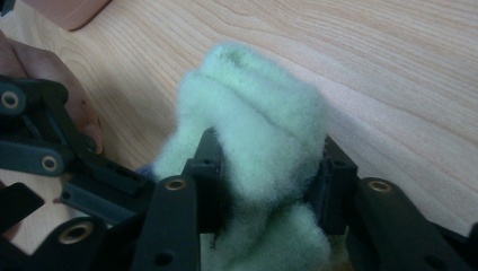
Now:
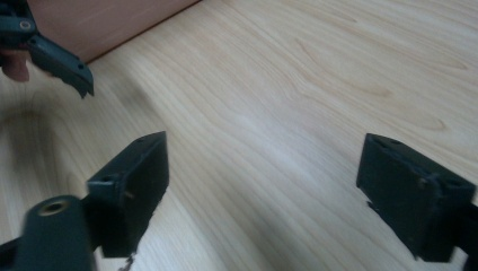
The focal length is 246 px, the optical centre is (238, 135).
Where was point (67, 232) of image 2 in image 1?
on the gripper
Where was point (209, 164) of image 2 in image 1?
hidden
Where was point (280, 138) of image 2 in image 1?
[295, 28]
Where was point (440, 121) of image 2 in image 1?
out of view
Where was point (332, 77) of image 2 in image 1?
out of view
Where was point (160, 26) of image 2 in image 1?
out of view
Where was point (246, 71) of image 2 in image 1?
out of view
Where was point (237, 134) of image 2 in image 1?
[246, 37]
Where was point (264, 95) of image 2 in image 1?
out of view
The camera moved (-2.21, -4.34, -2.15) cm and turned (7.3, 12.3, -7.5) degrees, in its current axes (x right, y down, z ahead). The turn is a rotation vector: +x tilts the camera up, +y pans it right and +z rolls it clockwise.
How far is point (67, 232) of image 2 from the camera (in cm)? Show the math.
In image 1: it moves with the camera, so can't triangulate
Estimated depth ≈ 5.2 cm
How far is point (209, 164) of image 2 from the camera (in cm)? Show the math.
In image 1: hidden, so can't triangulate
Estimated depth ≈ 17.5 cm
